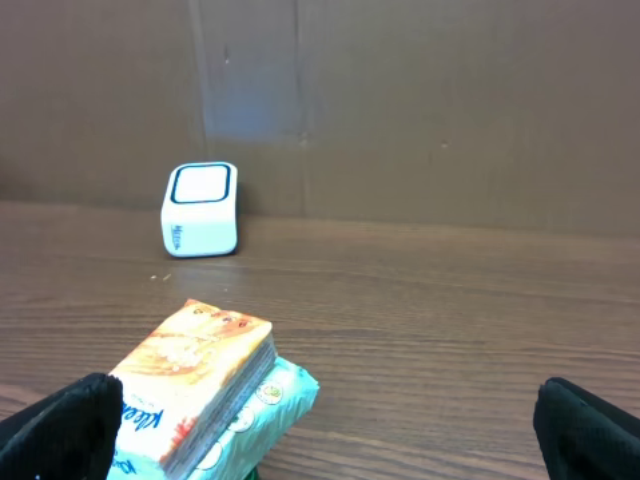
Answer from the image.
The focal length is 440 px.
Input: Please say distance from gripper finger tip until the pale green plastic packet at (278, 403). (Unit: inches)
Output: Around 4.4 in
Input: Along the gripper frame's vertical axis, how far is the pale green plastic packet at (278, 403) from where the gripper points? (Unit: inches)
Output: 3.1 in down
